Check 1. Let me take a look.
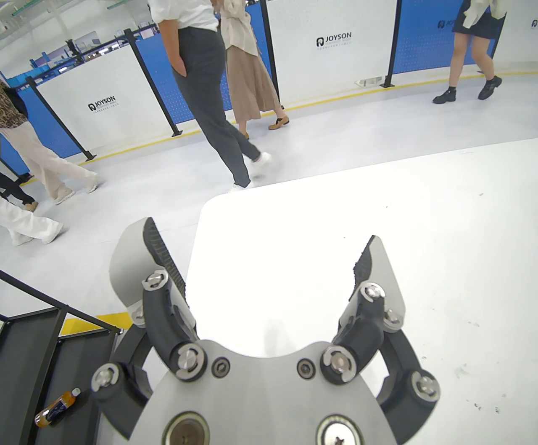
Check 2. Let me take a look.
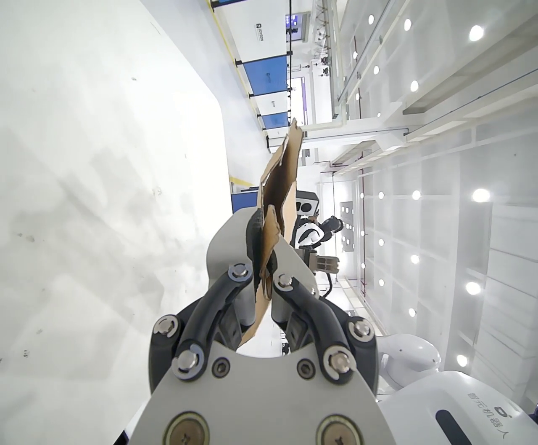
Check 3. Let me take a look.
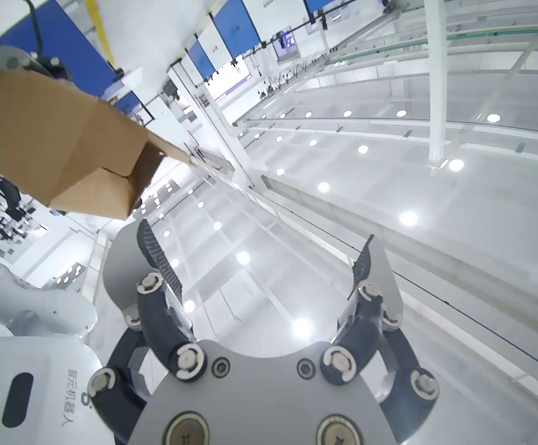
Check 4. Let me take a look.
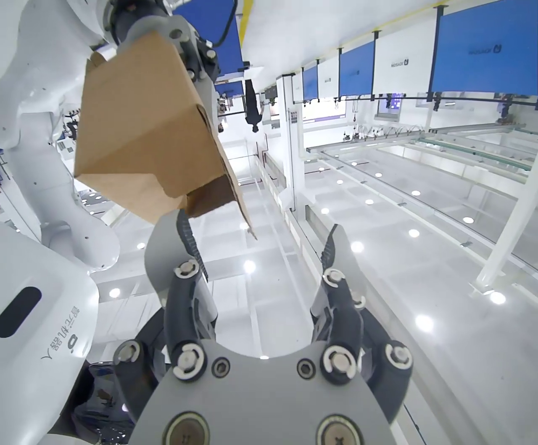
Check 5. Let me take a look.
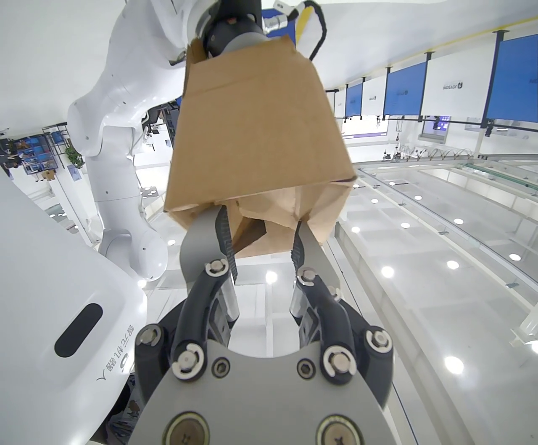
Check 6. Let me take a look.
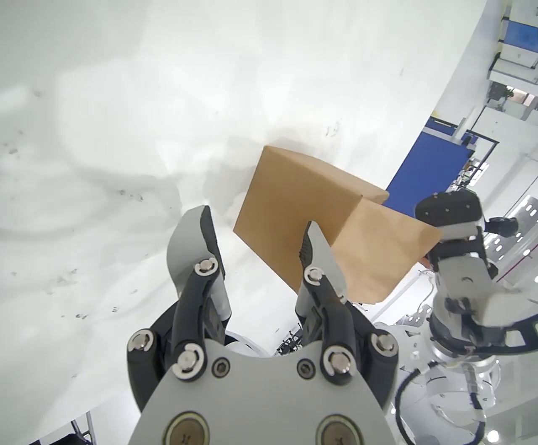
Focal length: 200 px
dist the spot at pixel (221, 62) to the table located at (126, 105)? Roughly 0.05 meters.
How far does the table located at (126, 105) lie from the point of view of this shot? Roughly 0.08 meters.
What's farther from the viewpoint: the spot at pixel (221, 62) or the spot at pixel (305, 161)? The spot at pixel (305, 161).
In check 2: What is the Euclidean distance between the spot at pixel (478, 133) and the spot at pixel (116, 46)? Roughly 5.91 meters.
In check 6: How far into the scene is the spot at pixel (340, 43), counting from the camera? Roughly 0.14 meters.
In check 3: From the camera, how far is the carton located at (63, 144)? Roughly 0.13 meters.
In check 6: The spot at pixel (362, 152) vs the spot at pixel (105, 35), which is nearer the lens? The spot at pixel (105, 35).
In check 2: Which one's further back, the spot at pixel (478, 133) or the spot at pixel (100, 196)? The spot at pixel (478, 133).
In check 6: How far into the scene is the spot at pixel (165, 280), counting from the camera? Roughly 0.16 meters.
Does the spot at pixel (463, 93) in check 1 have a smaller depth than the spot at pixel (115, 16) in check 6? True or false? False.
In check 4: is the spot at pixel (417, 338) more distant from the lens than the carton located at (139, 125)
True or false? True.
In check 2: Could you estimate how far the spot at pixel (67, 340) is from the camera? Roughly 0.17 meters.
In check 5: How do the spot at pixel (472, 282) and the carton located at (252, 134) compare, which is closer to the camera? The carton located at (252, 134).
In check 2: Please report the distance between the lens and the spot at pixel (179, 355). Roughly 0.06 meters.
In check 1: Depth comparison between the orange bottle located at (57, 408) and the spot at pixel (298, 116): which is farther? The spot at pixel (298, 116).
